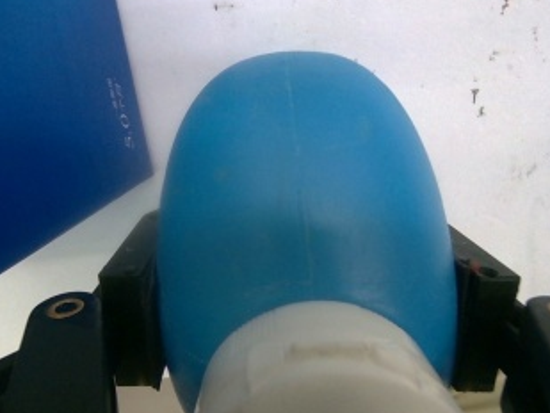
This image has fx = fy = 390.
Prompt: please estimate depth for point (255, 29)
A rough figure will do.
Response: Point (255, 29) lies at roughly 0.20 metres from the camera.

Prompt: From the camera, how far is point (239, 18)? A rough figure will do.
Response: The depth of point (239, 18) is 0.20 metres.

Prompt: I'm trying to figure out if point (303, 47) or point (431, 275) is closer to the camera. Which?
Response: Looking at point (303, 47) and point (431, 275), what sits nearer the lens is point (431, 275).

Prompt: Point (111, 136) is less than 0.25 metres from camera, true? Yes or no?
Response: Yes.

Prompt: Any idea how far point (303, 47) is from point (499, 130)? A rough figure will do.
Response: Point (499, 130) lies at a distance from point (303, 47) of about 0.12 metres.

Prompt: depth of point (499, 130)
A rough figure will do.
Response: Point (499, 130) is at a depth of 0.22 metres.

